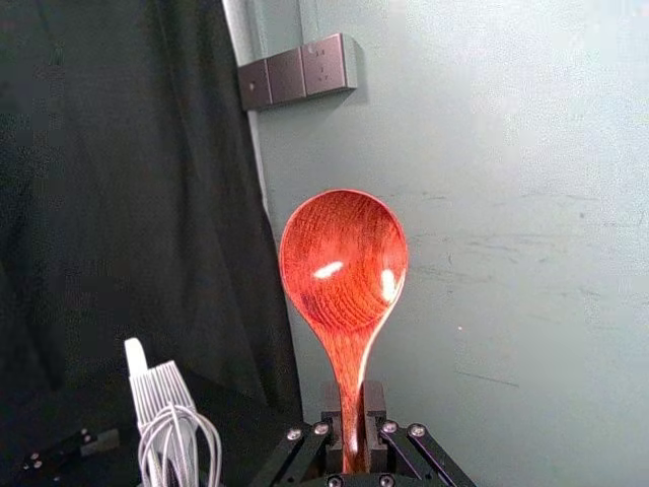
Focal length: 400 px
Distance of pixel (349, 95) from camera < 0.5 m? No
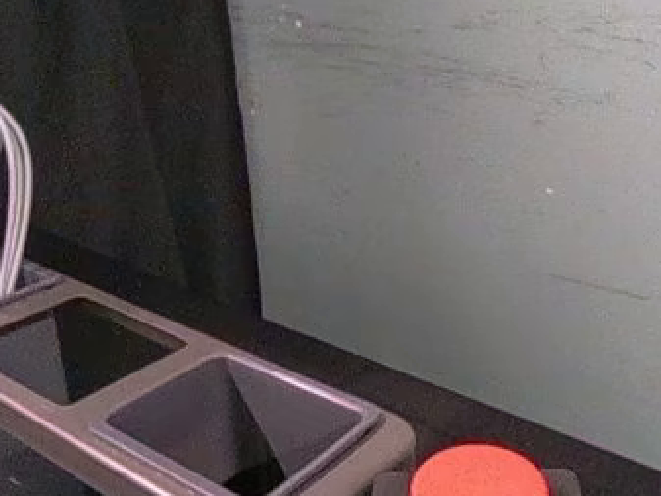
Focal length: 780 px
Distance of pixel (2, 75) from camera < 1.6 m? Yes
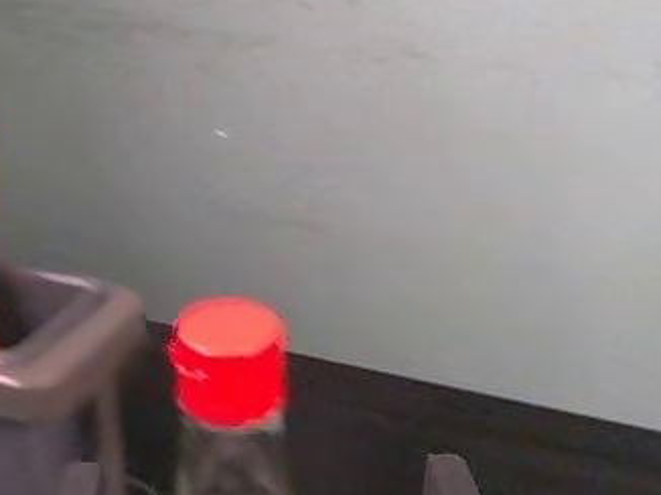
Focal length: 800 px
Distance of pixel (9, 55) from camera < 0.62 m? No
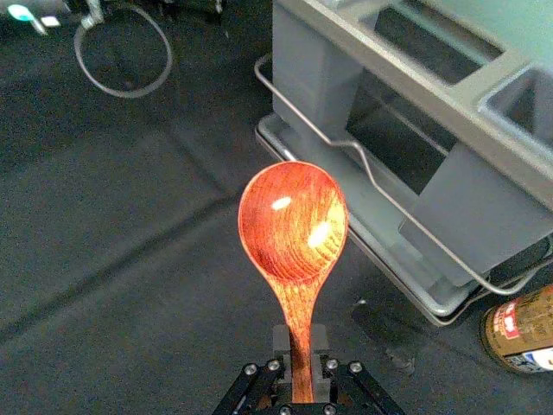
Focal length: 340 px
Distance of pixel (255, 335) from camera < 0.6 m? Yes
